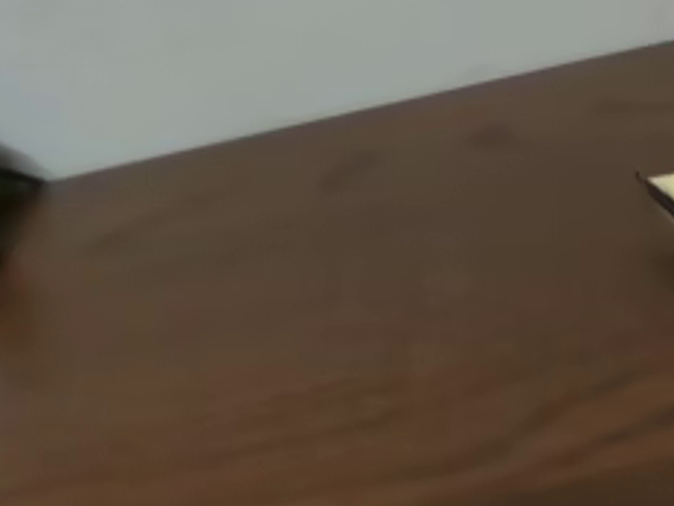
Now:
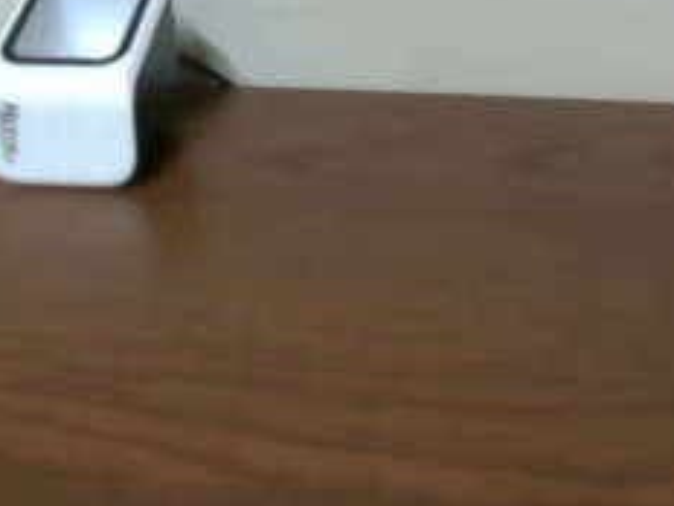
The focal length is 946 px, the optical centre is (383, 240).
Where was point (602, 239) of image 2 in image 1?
[419, 235]
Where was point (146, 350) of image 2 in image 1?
out of view
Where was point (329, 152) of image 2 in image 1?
[148, 223]
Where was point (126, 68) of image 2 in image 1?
out of view
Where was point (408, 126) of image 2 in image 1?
[221, 176]
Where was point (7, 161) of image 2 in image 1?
out of view
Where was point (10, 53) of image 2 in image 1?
out of view
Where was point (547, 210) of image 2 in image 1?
[364, 222]
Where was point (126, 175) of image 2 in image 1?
out of view
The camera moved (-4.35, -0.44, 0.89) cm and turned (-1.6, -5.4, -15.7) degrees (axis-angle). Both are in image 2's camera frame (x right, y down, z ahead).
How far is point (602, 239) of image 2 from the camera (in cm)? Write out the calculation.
In image 1: (419, 235)
Lens distortion: small
Corrected for the turn = (419, 235) rotated by (1.6, 5.4, 15.7) degrees = (511, 231)
Parallax in x = 511 - 602 = -91 px
Pixels from centre = 511 - 383 = 128 px
Depth = (focal length * move right - pixels from centre * move ahead) / parallax = (946 * (-4.35) - 128 * 0.89) / (-91) = (-4115.1 - 113.92) / (-91) = -4229.02 / (-91) = 46.5 cm
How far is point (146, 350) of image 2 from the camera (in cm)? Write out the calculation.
In image 1: out of view, so can't triangulate
Estimated depth: about 39.1 cm
